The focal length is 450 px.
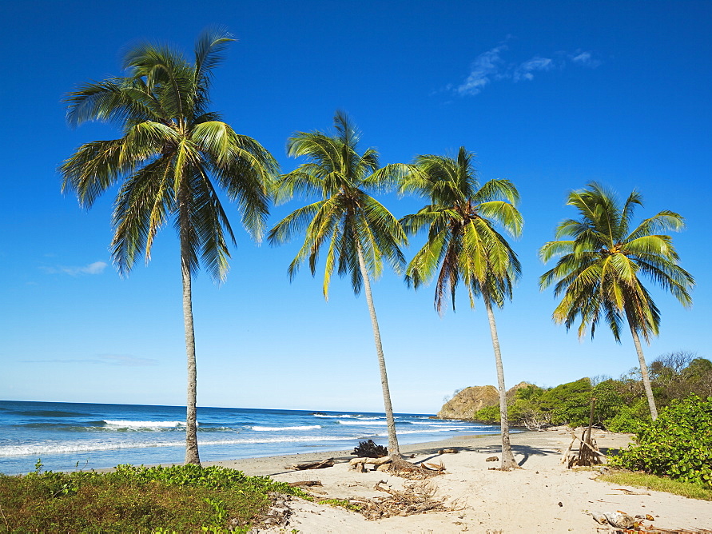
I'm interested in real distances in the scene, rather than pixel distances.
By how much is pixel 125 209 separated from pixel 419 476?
10.6 meters

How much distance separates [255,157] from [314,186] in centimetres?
362

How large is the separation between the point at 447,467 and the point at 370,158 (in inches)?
409

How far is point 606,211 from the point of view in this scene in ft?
56.0

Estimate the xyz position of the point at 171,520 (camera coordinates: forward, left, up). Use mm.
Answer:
(5375, 2207, -3028)

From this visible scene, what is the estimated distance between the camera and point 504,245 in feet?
49.8

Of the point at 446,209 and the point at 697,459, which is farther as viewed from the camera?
the point at 446,209

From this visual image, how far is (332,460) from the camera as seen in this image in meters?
16.3

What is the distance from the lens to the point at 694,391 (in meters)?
25.5

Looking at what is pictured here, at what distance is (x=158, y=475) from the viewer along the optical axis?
24.4 ft

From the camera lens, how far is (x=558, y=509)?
8.36m

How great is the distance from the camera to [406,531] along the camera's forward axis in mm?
7198

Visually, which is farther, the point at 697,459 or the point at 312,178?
the point at 312,178

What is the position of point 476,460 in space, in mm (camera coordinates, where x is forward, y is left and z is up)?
(15836, -4234, -6764)

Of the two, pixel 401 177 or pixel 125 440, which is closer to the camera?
pixel 401 177

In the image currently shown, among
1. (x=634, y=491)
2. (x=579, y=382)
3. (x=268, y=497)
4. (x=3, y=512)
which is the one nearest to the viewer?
(x=3, y=512)

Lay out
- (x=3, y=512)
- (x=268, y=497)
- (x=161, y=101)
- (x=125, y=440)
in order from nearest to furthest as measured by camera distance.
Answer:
(x=3, y=512)
(x=268, y=497)
(x=161, y=101)
(x=125, y=440)

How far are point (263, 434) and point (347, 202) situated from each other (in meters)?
29.5

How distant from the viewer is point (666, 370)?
39129mm

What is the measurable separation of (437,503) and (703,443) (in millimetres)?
6085

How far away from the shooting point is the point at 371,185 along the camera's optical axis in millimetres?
14860

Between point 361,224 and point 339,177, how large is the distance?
5.53 ft

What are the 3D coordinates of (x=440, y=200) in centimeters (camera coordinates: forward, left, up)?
(1585, -298, 236)
